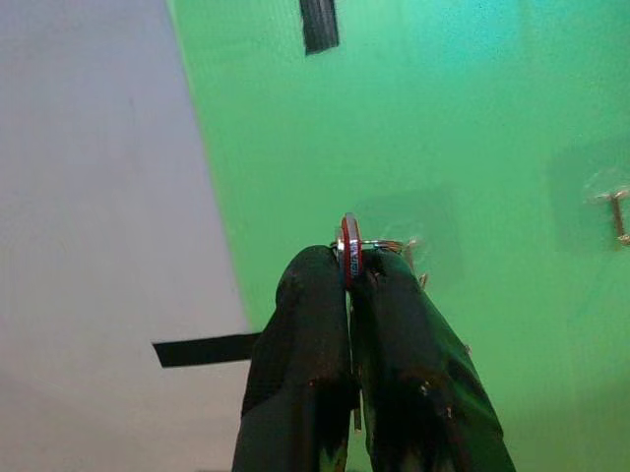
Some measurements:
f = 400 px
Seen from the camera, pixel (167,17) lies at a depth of 202 mm.
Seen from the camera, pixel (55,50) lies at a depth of 216 mm.
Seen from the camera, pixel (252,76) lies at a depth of 204 mm.
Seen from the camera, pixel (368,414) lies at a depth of 68 mm.
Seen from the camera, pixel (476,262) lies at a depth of 208 mm.
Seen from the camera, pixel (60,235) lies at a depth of 242 mm.
